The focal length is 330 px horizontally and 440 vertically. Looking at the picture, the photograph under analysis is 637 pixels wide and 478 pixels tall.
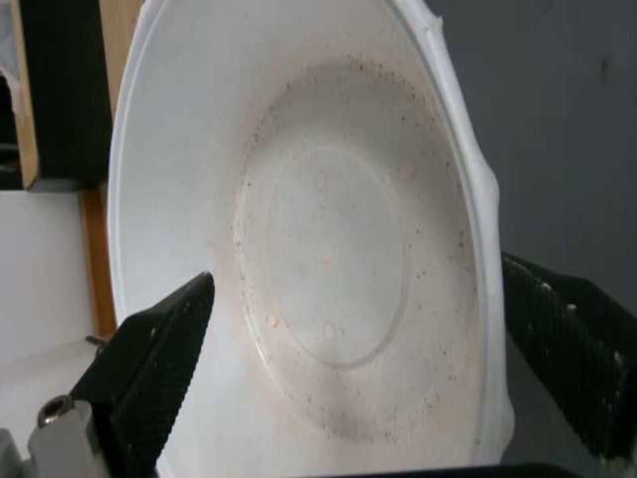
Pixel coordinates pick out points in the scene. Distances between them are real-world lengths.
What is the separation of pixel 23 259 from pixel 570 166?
55.4cm

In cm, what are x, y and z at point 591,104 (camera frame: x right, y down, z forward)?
(13.2, -4.9, 15.4)

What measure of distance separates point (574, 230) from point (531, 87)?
59 millimetres

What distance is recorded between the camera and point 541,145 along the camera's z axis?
0.549 feet

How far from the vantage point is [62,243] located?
1.432 ft

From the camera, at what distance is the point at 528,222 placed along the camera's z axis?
0.573 ft

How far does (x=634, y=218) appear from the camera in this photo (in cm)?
14.9

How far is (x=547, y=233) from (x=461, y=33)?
0.315 feet

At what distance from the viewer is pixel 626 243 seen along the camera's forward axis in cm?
15.2

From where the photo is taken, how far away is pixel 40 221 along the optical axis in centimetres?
41.5

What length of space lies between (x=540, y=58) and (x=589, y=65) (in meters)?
0.02

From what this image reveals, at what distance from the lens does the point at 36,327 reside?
43.1 cm

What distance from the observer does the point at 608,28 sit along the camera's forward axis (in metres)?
0.15

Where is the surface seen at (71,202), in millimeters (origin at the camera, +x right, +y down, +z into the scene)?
(-341, -40, 445)

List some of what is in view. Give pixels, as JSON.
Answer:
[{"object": "bowl", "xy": [319, 251]}]
